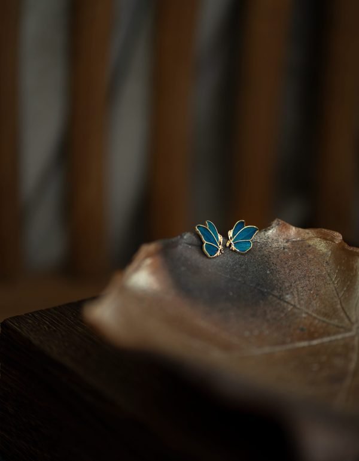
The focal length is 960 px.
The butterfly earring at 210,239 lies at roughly 10 inches from the camera.
